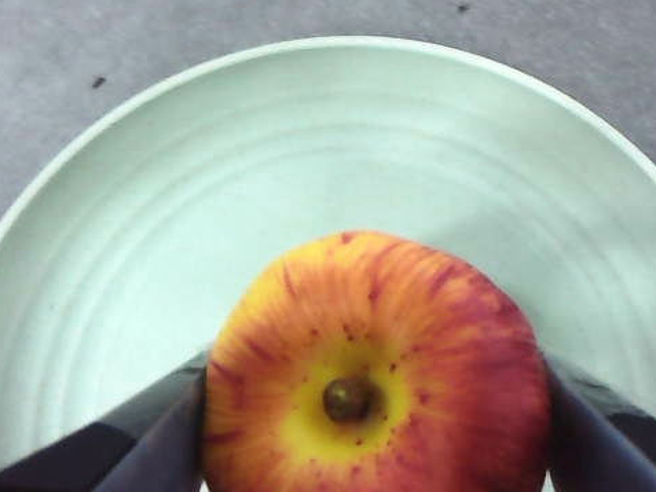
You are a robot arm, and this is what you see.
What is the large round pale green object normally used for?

Serving or holding food

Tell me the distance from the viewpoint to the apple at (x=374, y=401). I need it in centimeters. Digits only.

11.0

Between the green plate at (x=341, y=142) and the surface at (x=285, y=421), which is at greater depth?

green plate at (x=341, y=142)

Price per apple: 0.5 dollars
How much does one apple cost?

0.5 dollars

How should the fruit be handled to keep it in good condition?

Grip it firmly but gently so it doesn't bruise or slip.

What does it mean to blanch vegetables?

Boil briefly, then cool in ice water

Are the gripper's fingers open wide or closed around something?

Closed around the fruit

